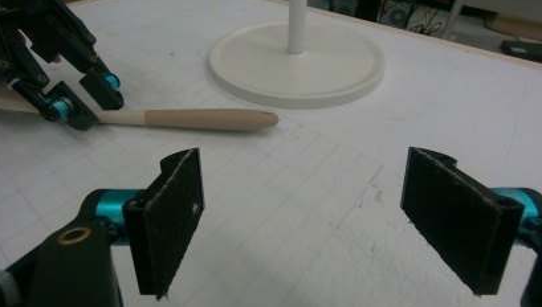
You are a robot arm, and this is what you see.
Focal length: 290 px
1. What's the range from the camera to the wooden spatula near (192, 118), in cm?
Looks like 24.5 cm.
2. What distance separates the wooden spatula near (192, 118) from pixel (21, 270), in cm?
Roughly 19.3 cm.
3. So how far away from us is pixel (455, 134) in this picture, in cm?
I'd say 24.8 cm.
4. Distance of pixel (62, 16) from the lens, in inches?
9.7 in from the camera.
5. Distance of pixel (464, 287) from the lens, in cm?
15.4 cm or so.
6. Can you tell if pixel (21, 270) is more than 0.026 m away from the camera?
yes
